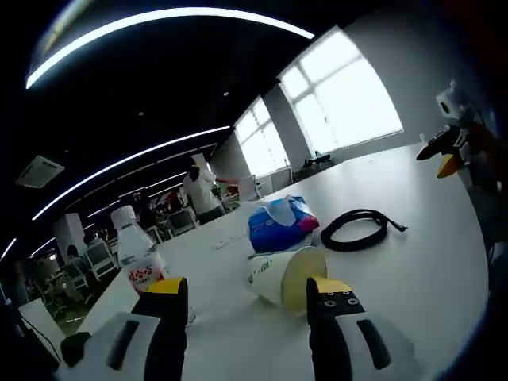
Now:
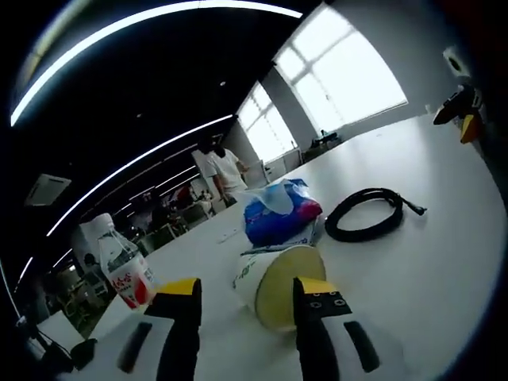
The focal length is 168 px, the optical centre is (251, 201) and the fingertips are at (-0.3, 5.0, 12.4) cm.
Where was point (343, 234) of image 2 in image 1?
[336, 245]
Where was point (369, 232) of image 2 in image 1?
[359, 243]
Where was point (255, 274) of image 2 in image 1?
[275, 268]
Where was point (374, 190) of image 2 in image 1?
[364, 210]
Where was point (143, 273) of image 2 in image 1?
[162, 267]
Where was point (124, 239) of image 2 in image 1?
[143, 232]
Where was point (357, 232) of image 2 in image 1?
[349, 244]
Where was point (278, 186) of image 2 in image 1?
[282, 200]
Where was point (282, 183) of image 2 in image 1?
[287, 199]
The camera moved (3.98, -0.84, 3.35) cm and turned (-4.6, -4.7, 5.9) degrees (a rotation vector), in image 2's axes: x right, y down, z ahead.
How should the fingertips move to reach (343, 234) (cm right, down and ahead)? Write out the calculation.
Match in image 1: (336, 245)
Lens distortion: too large to triangulate
Estimated depth ≈ 19.3 cm
Right of the camera ≈ 12.0 cm
Down from the camera ≈ 4.3 cm
Offset = (right, down, depth) − fingertips = (12.0, 4.3, 19.3) − (-0.3, 5.0, 12.4) = (12.3, -0.7, 6.9) cm
Between the fingers? no
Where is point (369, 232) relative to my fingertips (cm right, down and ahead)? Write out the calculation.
Match in image 1: (359, 243)
Lens distortion: large, but it mostly cancels out here
Corrected for the turn = (359, 243) rotated by (4.6, 4.7, -5.9) degrees = (381, 219)
Parallax in y = 219 − 232 = -13 px
Pixels from centre = 219 − 201 = 18 px
Depth = (focal length × move down − pixels from centre × move ahead) ÷ parallax = (168 × (-0.84) − 18 × 3.35) ÷ (-13) = (-141.12 − 60.3) ÷ (-13) = -201.42 ÷ (-13) = 15.5 cm
Right of the camera ≈ 13.5 cm
Down from the camera ≈ 3.5 cm
Offset = (right, down, depth) − fingertips = (13.5, 3.5, 15.5) − (-0.3, 5.0, 12.4) = (13.8, -1.5, 3.1) cm
Between the fingers? no
